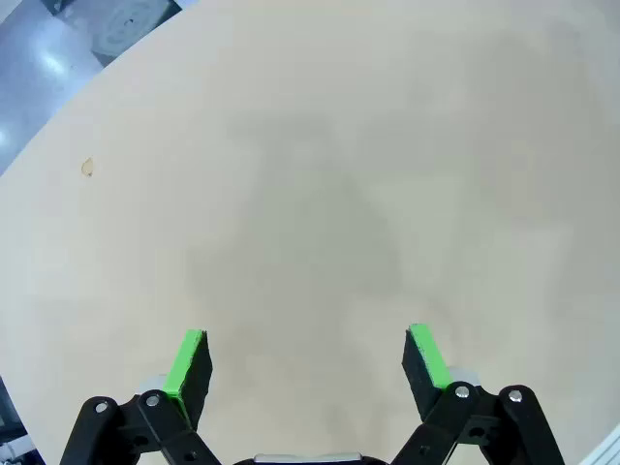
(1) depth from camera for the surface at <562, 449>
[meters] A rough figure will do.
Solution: 0.21 m
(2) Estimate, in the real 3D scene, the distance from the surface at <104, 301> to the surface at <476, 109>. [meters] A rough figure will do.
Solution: 0.36 m
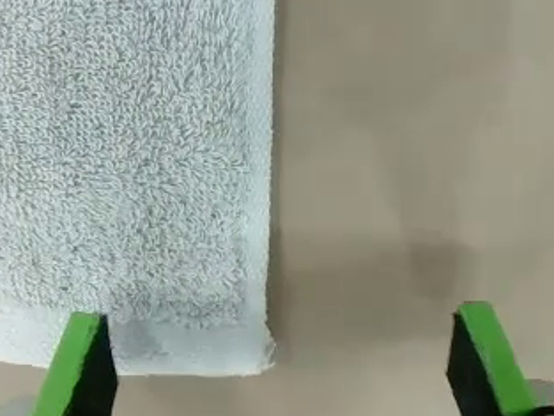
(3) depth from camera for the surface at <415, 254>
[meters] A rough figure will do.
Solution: 0.15 m
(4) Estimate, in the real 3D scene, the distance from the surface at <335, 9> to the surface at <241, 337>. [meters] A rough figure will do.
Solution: 0.08 m
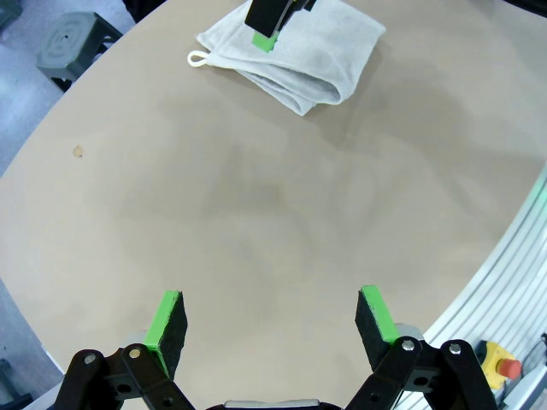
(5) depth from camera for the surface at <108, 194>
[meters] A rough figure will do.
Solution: 0.36 m
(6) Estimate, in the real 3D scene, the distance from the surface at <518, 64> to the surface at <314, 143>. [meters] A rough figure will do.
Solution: 0.42 m
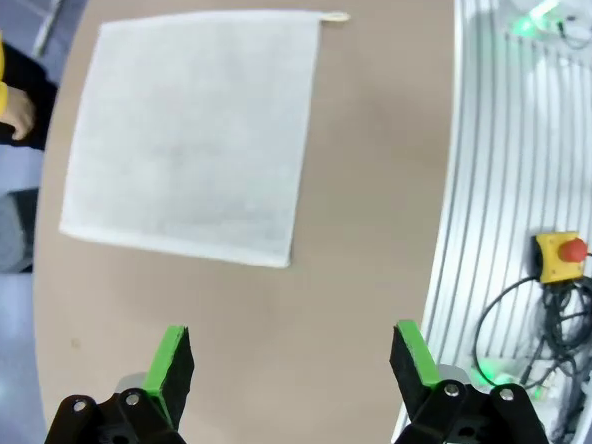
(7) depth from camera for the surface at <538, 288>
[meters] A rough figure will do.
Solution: 0.53 m
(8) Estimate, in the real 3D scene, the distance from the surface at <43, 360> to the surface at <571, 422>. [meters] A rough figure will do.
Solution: 1.00 m
